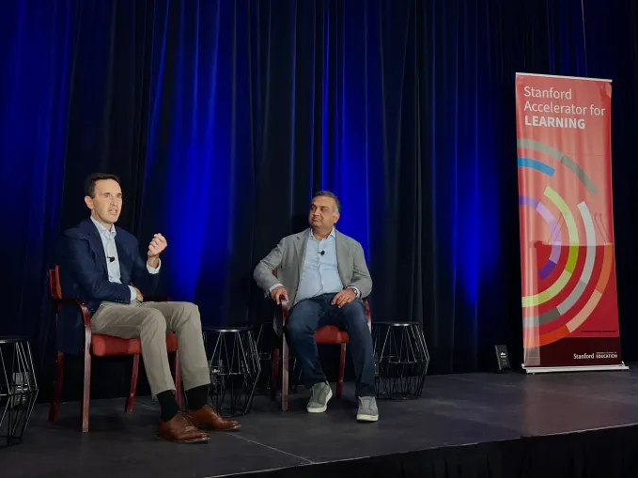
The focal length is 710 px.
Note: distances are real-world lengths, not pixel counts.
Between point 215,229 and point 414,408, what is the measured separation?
1527 millimetres

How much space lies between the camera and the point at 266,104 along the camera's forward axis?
4.33m

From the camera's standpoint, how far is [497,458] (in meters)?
2.64

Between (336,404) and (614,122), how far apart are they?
3733 millimetres

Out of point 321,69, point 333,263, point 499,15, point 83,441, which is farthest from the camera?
point 499,15

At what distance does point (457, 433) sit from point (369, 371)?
0.55 metres

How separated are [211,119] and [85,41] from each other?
81 cm

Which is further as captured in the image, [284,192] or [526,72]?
[526,72]

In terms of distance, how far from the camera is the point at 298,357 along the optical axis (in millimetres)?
3448

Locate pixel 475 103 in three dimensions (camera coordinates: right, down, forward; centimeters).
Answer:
(116, -100, 525)

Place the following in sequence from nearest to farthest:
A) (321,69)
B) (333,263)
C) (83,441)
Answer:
(83,441) < (333,263) < (321,69)

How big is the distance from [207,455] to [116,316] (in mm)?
803

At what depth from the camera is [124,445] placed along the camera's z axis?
2.61 m

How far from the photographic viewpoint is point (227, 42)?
4.23 metres

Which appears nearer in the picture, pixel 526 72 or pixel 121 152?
pixel 121 152

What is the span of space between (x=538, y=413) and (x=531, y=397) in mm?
541

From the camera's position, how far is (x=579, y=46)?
5858 millimetres

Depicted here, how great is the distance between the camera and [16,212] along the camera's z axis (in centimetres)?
354

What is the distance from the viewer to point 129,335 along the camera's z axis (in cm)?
292

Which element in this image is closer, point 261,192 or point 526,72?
point 261,192

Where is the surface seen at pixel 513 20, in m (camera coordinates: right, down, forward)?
(1.51, -1.70, 5.52)

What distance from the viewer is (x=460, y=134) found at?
5.20 m

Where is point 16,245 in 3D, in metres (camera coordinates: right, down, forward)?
(-1.52, 0.03, 3.54)
